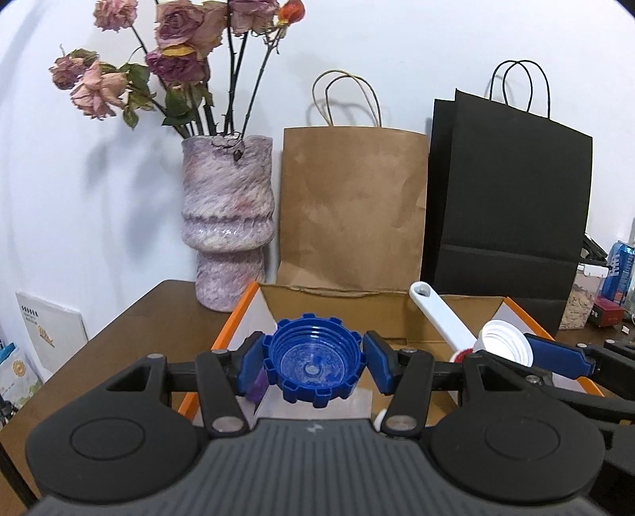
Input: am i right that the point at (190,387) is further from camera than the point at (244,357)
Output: No
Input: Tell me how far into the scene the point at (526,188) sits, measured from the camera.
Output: Roughly 0.313m
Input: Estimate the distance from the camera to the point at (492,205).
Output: Roughly 0.327m
